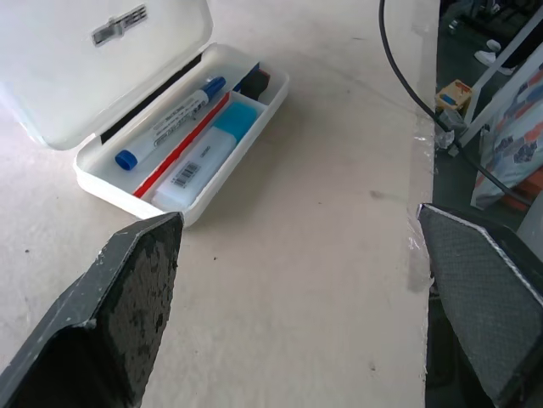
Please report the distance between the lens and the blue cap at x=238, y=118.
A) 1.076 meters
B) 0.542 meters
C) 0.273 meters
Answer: C
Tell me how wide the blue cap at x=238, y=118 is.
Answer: 0.026 meters.
